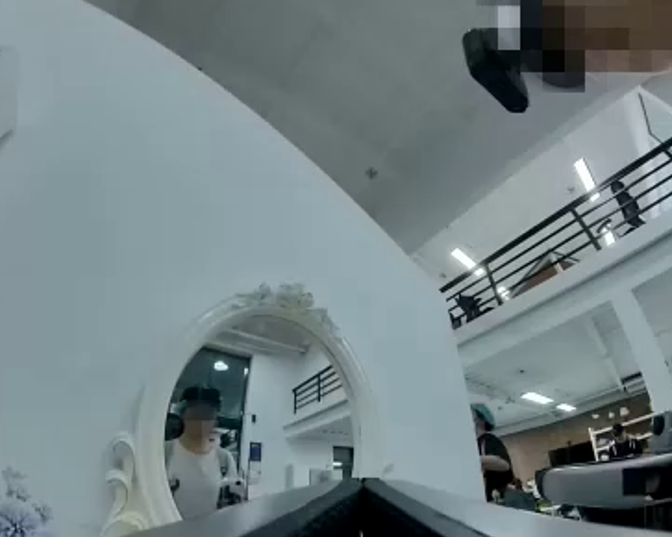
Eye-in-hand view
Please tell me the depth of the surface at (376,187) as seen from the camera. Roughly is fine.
453 cm
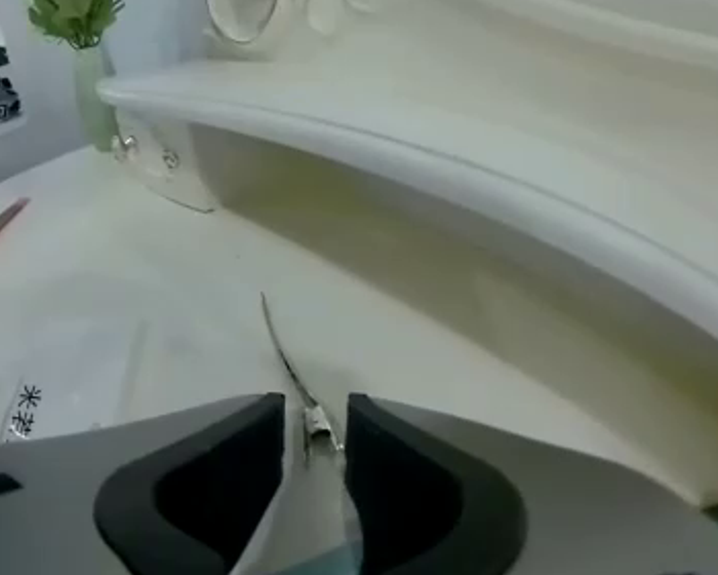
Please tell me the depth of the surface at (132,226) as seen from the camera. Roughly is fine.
19 cm
